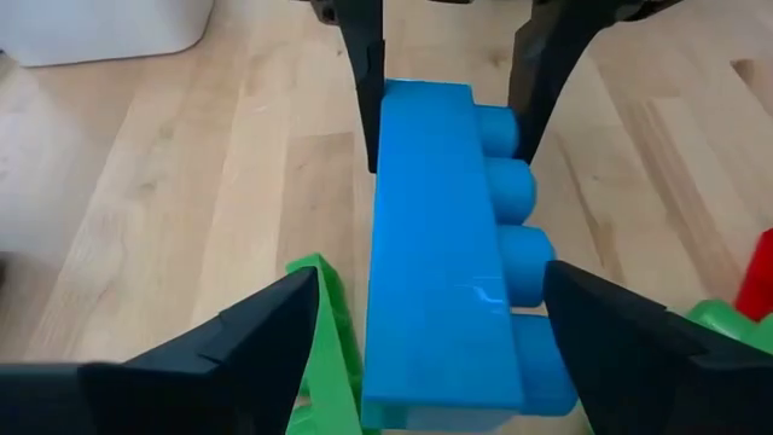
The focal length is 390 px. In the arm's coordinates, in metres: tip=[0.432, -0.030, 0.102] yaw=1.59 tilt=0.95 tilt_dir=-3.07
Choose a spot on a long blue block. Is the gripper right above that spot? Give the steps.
Long blue block: pixel (460, 373)
Where the gripper would land: (425, 290)
Offset right in the picture ≈ 0.006 m
Offset up in the picture ≈ -0.026 m
Picture right, in the arm's axes = (cos(yaw), sin(yaw)) = (cos(1.59), sin(1.59)) = (-0.019, 1.000)
Picture up, in the arm's axes = (-sin(yaw), cos(yaw)) = (-1.000, -0.019)
Move = offset right * picture right + offset up * picture up = 0.006 * (-0.019, 1.000) + (-0.026) * (-1.000, -0.019) = (0.026, 0.006) m
Target = tip + move = (0.432, -0.030) + (0.026, 0.006) = (0.458, -0.024) m
Length of the move = sqrt(0.026^2 + 0.006^2) = 0.027 m
Lined up (within 0.02 m)? 0.027 >= 0.02, so no
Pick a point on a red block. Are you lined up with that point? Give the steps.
Red block: pixel (753, 296)
Where the gripper would land: (425, 290)
Offset right in the picture ≈ 0.164 m
Offset up in the picture ≈ 0.032 m
Picture right, in the arm's axes = (cos(yaw), sin(yaw)) = (cos(1.59), sin(1.59)) = (-0.019, 1.000)
Picture up, in the arm's axes = (-sin(yaw), cos(yaw)) = (-1.000, -0.019)
Move = offset right * picture right + offset up * picture up = 0.164 * (-0.019, 1.000) + 0.032 * (-1.000, -0.019) = (-0.035, 0.163) m
Target = tip + move = (0.432, -0.030) + (-0.035, 0.163) = (0.397, 0.133) m
Length of the move = sqrt((-0.035)^2 + 0.163^2) = 0.167 m
Lined up (within 0.02 m)? 0.167 >= 0.02, so no
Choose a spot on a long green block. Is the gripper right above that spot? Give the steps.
Long green block: pixel (326, 416)
Where the gripper would land: (425, 290)
Offset right in the picture ≈ -0.041 m
Offset up in the picture ≈ -0.022 m
Picture right, in the arm's axes = (cos(yaw), sin(yaw)) = (cos(1.59), sin(1.59)) = (-0.019, 1.000)
Picture up, in the arm's axes = (-sin(yaw), cos(yaw)) = (-1.000, -0.019)
Move = offset right * picture right + offset up * picture up = -0.041 * (-0.019, 1.000) + (-0.022) * (-1.000, -0.019) = (0.023, -0.041) m
Target = tip + move = (0.432, -0.030) + (0.023, -0.041) = (0.455, -0.071) m
Length of the move = sqrt(0.023^2 + (-0.041)^2) = 0.047 m
Lined up (within 0.02 m)? 0.047 >= 0.02, so no
